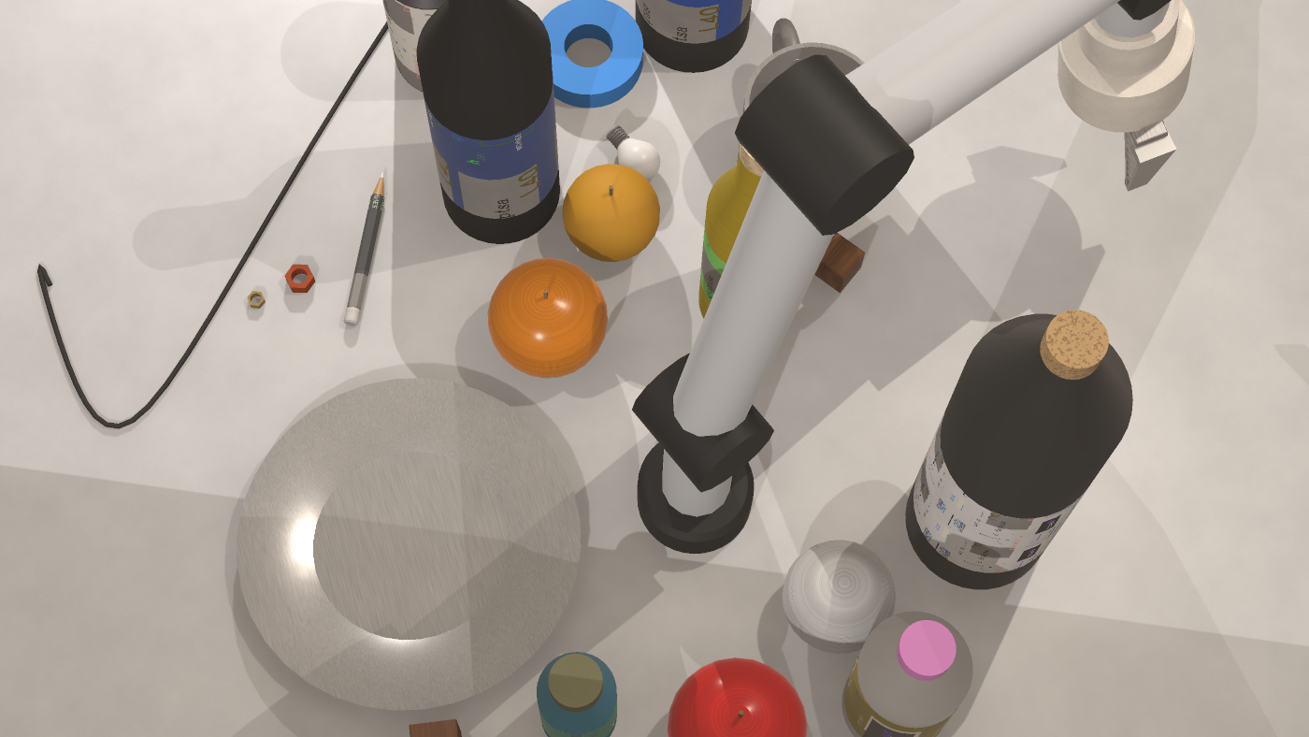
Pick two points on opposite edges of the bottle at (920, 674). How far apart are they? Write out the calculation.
Real span ≈ 6.7 cm
Opposite edges: (850, 674), (971, 674)
Apparent span = 971 − 850 = 121 px
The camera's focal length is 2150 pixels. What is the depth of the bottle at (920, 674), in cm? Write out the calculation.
Depth = focal length × real span / apparent span = 2150 × 6.7 / 121 = 119.0 cm
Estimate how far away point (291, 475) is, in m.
1.310
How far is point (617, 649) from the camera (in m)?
1.287
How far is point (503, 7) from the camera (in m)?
1.157
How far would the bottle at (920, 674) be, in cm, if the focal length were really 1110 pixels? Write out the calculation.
Depth = focal length × real span / apparent span = 1110 × 6.7 / 121 = 61.5 cm
